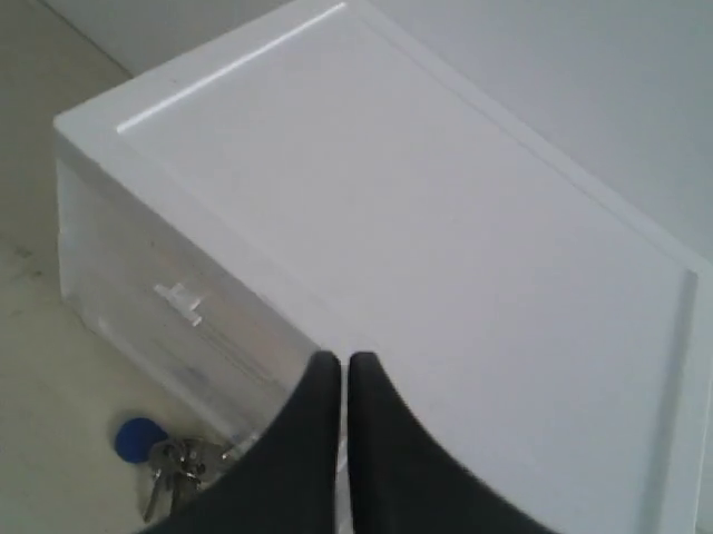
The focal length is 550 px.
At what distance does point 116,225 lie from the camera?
28.6 cm

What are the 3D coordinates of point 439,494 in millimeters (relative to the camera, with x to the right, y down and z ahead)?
(10, 31, 68)

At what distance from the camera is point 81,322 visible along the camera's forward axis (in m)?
0.446

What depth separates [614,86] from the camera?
0.365m

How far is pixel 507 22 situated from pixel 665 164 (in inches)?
5.69

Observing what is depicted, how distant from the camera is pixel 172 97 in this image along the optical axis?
29.0cm

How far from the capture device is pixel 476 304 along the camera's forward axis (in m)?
0.295

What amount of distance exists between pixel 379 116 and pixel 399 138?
2.0cm

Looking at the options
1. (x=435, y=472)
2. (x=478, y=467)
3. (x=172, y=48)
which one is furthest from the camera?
(x=172, y=48)

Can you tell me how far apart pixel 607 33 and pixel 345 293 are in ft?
0.789

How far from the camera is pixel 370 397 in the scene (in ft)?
0.310

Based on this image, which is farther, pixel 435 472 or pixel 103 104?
pixel 103 104

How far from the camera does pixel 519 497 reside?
24.0 cm

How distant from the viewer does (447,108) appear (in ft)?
1.255

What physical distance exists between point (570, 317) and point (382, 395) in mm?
252

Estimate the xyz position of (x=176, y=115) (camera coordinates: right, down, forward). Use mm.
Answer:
(-92, -67, 286)

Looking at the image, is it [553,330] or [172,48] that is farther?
[172,48]

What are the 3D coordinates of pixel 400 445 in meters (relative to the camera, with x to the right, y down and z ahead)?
(0.007, 0.029, 0.080)

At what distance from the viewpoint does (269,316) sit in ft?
0.828

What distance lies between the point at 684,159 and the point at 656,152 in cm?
1.7

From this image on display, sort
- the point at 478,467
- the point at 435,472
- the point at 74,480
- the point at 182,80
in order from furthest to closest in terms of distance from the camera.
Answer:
the point at 74,480
the point at 182,80
the point at 478,467
the point at 435,472

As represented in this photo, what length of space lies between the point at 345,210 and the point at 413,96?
0.124 meters
